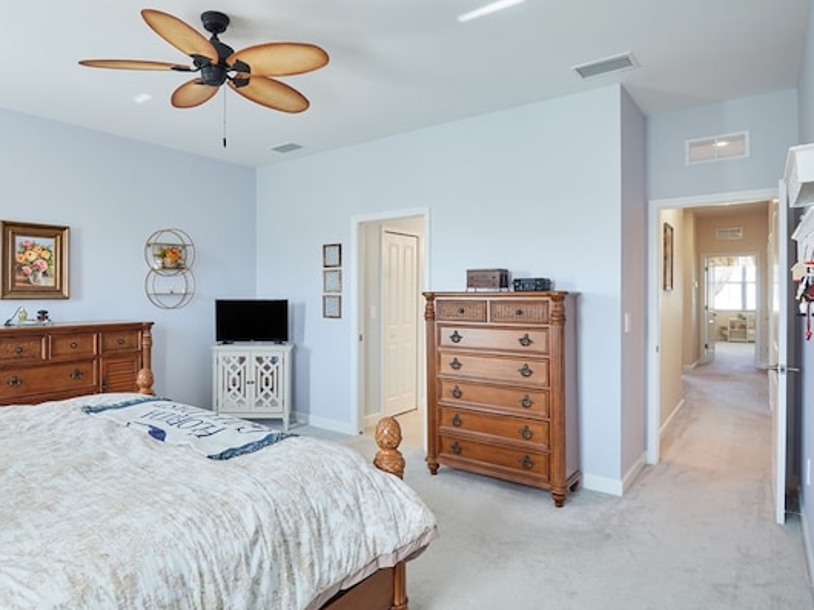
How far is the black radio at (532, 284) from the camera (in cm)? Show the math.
Opposite edges: (512, 284), (552, 284)
Real size ≈ 28.7 cm
Size in the image = 552 - 512 = 40 px
Focal length ≈ 530 px
Distance = focal length × real size / size in the image = 530 × 28.7 / 40 = 380.3 cm
